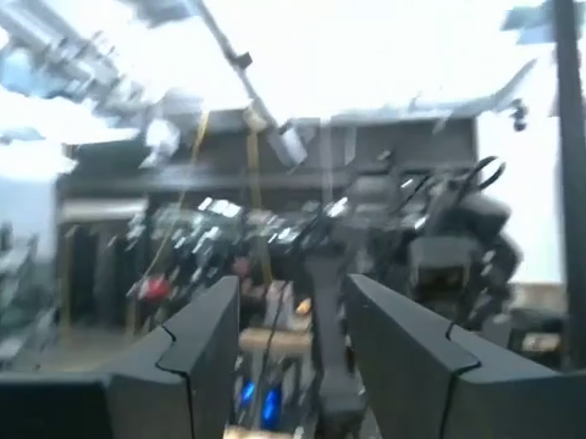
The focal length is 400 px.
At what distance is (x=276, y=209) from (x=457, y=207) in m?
4.154

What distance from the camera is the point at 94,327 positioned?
4575 millimetres

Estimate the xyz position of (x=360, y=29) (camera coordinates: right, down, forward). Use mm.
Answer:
(515, -1461, 3092)

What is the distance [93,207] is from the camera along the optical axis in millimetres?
4690

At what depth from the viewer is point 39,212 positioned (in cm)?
434.9

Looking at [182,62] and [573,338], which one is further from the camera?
[182,62]

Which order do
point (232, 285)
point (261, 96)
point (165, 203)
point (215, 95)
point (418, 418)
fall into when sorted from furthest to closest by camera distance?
point (165, 203), point (215, 95), point (261, 96), point (232, 285), point (418, 418)

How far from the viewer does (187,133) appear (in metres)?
4.720

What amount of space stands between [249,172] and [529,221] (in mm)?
2888

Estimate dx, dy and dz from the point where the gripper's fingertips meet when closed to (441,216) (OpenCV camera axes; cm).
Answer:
(14.6, -2.3, 29.7)

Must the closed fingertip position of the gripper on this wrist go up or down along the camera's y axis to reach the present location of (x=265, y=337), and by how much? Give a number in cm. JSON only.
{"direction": "down", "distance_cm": 58.9}

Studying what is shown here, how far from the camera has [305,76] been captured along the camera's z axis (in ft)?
11.943

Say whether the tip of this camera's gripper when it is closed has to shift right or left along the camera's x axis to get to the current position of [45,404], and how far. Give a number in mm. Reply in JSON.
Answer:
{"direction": "left", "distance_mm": 23}

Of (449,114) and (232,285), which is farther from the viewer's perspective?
(449,114)

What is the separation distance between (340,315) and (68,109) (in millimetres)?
4393

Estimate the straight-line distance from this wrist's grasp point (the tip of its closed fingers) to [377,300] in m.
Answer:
0.028

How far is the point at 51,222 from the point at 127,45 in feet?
7.855

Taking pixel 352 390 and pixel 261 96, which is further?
pixel 261 96

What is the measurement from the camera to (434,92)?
13.245ft

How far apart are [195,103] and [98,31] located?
1422 mm

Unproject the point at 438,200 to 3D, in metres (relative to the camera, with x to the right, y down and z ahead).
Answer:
(0.147, -0.019, 0.414)

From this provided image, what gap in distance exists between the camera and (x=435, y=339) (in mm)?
70

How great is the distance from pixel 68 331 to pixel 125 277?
38.00 inches

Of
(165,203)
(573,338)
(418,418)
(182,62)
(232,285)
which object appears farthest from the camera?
(165,203)

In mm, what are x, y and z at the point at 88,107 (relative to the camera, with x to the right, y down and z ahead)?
(-2224, -1216, 4124)

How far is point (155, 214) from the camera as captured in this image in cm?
465.0

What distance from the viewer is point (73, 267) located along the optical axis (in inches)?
182.59
